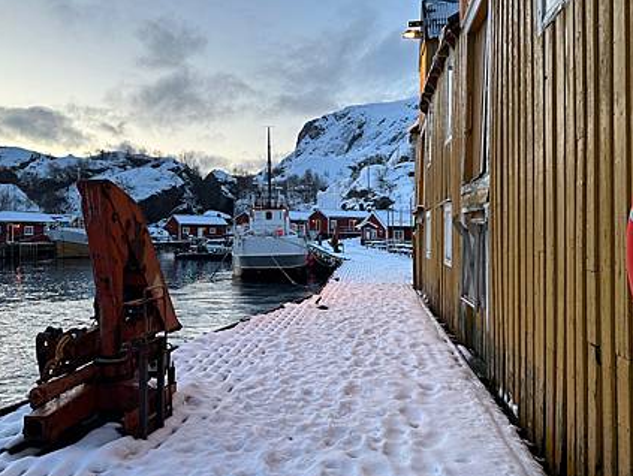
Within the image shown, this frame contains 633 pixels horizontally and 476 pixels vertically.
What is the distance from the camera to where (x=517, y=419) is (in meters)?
4.80

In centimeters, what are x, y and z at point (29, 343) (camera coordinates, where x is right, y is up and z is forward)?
(-715, -263, 1373)

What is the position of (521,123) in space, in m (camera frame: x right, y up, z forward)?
(1.69, 0.94, 4.69)

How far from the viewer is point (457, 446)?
427cm

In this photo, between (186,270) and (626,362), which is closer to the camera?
(626,362)

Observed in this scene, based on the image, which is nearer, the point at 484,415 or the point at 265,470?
the point at 265,470

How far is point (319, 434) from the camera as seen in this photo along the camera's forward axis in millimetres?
4617

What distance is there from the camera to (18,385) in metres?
9.86

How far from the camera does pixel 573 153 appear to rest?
338 centimetres

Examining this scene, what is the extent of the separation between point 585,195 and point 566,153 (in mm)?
453

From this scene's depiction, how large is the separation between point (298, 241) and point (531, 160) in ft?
91.6

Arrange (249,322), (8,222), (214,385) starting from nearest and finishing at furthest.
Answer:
(214,385) → (249,322) → (8,222)

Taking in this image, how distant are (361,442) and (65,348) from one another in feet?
8.31

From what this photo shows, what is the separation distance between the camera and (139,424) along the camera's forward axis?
450 cm

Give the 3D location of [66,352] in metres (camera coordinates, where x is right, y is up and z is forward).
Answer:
(-2.08, -0.95, 4.61)

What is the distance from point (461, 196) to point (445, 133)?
7.47 feet

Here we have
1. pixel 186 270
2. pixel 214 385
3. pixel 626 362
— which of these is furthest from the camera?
pixel 186 270

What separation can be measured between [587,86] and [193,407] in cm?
424

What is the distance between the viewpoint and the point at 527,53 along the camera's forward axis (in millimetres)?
4517

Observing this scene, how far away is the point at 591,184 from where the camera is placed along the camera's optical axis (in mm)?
3089

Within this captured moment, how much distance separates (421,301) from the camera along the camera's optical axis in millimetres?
13644

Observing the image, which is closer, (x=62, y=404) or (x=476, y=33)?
(x=62, y=404)

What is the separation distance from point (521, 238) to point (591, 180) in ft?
5.62
